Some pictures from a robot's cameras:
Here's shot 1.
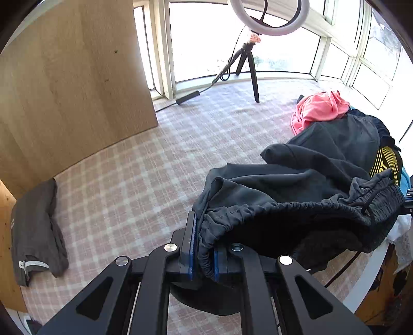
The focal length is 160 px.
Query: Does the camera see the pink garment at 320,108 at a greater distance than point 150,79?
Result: no
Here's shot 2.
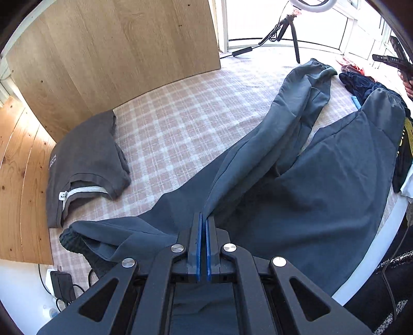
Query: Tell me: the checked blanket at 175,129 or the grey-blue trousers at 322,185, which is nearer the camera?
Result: grey-blue trousers
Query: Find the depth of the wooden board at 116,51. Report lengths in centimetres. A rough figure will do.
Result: 24
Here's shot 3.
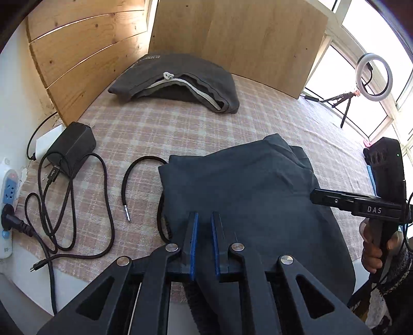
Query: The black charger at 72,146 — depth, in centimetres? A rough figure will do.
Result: 14
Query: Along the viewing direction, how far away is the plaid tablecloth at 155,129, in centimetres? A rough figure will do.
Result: 23
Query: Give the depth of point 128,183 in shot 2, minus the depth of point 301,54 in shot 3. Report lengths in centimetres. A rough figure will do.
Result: -9
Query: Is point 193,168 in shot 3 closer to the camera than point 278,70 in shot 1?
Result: yes
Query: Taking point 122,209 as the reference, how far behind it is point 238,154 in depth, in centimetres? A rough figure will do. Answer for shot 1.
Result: 7
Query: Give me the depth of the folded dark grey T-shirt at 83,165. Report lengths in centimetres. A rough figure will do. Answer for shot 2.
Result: 24
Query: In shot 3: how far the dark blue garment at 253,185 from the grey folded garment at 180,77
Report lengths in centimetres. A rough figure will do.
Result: 24
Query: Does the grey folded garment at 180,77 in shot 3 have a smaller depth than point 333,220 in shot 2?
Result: no
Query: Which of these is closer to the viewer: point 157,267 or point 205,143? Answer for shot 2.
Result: point 157,267
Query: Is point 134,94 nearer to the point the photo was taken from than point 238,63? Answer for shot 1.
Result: yes
